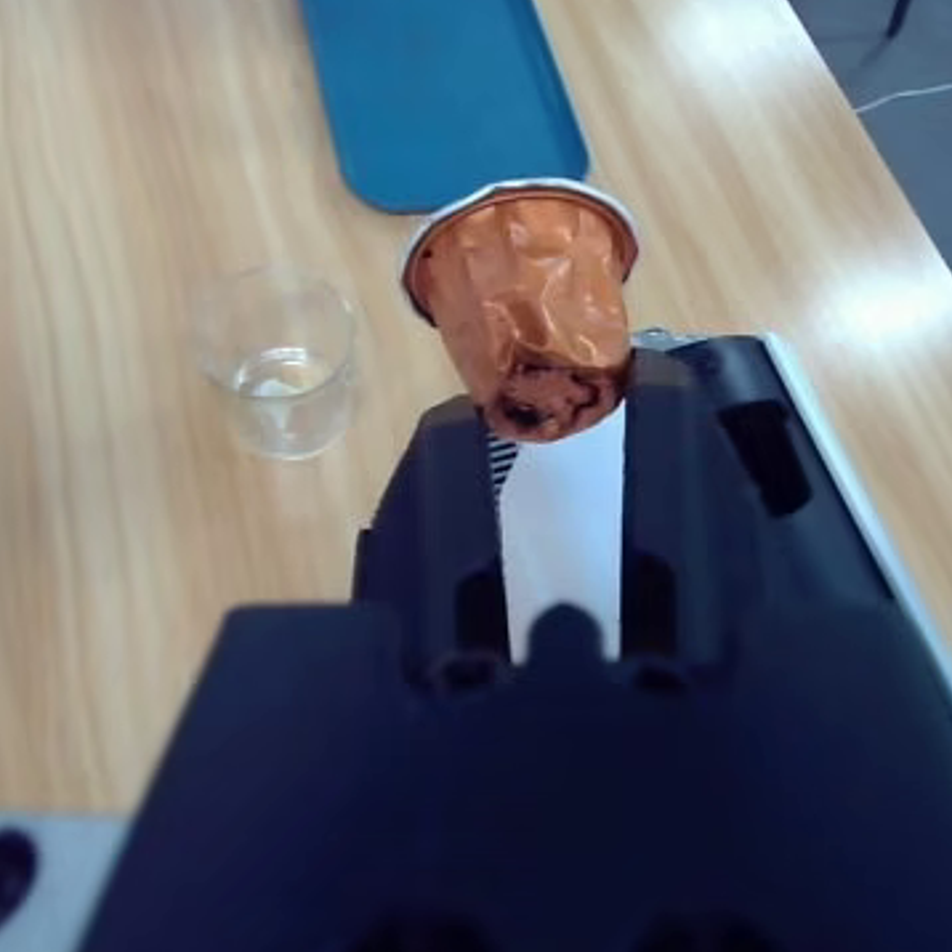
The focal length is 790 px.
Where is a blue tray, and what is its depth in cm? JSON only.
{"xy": [440, 78], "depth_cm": 55.8}
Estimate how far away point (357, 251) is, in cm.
48.7
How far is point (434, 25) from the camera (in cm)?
57.8
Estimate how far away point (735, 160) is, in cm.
59.7
